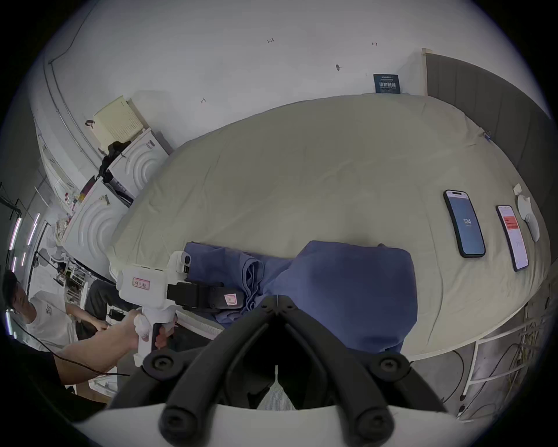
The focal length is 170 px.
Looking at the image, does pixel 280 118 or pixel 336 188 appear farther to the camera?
pixel 280 118

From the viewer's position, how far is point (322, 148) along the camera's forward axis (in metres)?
0.432

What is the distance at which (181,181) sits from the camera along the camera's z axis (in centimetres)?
65.6

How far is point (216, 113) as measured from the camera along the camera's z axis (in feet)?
3.459

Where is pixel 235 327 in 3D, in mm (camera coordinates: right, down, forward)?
(-21, 49, 67)

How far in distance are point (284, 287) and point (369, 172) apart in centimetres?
30.3

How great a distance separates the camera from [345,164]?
1.195ft

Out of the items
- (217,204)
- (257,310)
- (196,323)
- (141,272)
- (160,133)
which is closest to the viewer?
(257,310)

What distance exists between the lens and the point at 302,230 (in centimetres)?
30.3

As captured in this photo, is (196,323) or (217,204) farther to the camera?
(217,204)

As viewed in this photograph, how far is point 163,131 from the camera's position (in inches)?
47.35

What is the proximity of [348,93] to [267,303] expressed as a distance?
1.225m

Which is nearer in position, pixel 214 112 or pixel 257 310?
pixel 257 310

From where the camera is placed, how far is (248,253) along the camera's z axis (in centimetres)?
31.2

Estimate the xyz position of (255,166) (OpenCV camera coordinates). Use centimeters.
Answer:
(-7.4, -17.7, 48.9)

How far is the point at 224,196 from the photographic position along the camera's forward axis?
1.470 feet

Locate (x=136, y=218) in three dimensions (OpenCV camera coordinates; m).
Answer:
(-0.756, -0.026, 0.661)

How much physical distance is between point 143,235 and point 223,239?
18.17 inches

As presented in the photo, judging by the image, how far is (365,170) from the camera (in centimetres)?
33.4

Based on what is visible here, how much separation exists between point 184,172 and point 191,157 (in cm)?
17.9

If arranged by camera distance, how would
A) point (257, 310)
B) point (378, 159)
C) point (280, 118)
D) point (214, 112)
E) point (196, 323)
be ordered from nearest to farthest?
point (257, 310) → point (196, 323) → point (378, 159) → point (280, 118) → point (214, 112)

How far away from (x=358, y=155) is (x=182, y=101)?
1420 mm

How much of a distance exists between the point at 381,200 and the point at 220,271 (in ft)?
1.090
